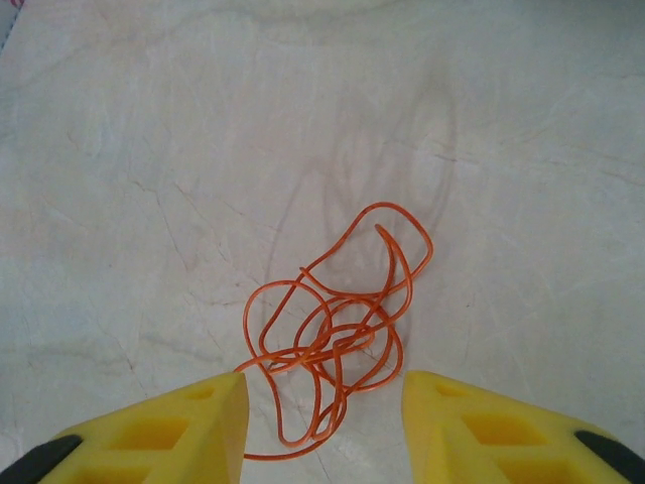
The distance from the camera to the spot at (349,54) is 18.2 centimetres.
The distance between the lens and the spot at (62,315) is 27.1 centimetres.
The spot at (62,315) and the spot at (584,26) sit about 32.4 centimetres from each other.
The camera's distance to the spot at (584,26) comes out to 13.2 centimetres.
